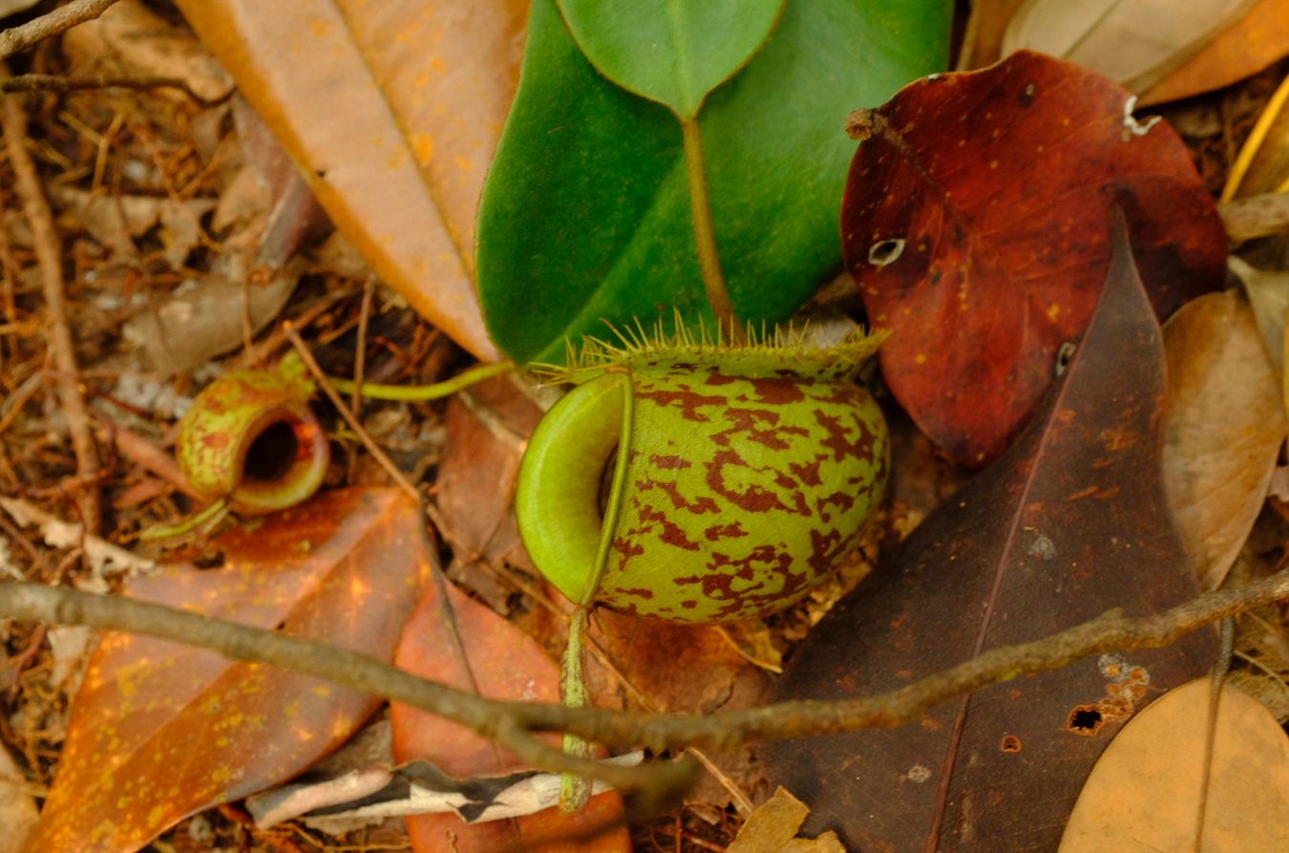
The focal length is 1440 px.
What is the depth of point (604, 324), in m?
0.226
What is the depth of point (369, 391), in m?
0.255
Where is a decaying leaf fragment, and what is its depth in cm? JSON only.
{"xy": [1007, 595], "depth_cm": 20.9}
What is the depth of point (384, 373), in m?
0.260
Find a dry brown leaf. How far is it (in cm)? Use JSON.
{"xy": [781, 830], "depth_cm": 20.9}
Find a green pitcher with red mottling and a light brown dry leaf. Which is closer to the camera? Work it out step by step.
Green pitcher with red mottling: pixel (704, 475), depth ≈ 19.8 cm
Light brown dry leaf: pixel (208, 318), depth ≈ 26.6 cm
Depths: 19.8 < 26.6
Closer to the camera: green pitcher with red mottling
